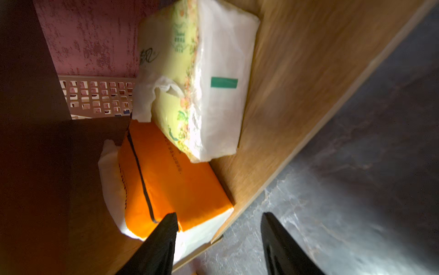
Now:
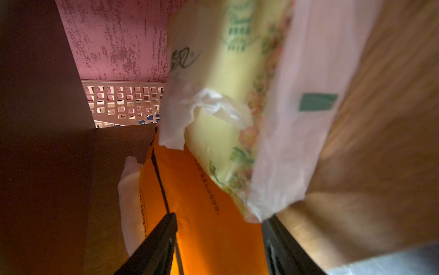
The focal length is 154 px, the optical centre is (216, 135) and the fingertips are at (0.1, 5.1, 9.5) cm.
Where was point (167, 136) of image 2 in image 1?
[138, 112]
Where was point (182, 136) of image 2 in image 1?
[149, 111]
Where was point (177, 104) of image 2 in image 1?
[144, 88]
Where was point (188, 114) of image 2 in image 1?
[152, 93]
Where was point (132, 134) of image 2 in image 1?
[108, 125]
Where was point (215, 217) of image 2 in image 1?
[178, 175]
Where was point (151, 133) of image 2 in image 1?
[127, 125]
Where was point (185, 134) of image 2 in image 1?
[151, 110]
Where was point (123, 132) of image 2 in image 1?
[99, 123]
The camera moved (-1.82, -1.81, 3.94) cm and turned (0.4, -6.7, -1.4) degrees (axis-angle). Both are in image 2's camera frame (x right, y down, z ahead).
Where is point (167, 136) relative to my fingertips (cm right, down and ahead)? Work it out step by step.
In image 1: (138, 112)
Lens distortion: small, but non-square pixels can throw off triangulation
Estimated depth ≈ 9.1 cm
Right of the camera = (x − centre x) × depth / focal length = (167 − 216) × 9.1 / 154 = -2.9 cm
Down from the camera = (y − centre y) × depth / focal length = (136 − 135) × 9.1 / 154 = 0.1 cm
From the fingertips = (right, down, depth) − fingertips = (-2.9, 0.1, 9.1) − (0.1, 5.1, 9.5) = (-3.0, -5.0, -0.4) cm
Between the fingers? no
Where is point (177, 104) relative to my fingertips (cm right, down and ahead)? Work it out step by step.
In image 1: (144, 88)
Lens distortion: small, but non-square pixels can throw off triangulation
Estimated depth ≈ 8.3 cm
Right of the camera ≈ -2.2 cm
Down from the camera ≈ -1.5 cm
From the fingertips = (right, down, depth) − fingertips = (-2.2, -1.5, 8.3) − (0.1, 5.1, 9.5) = (-2.3, -6.6, -1.2) cm
Between the fingers? no
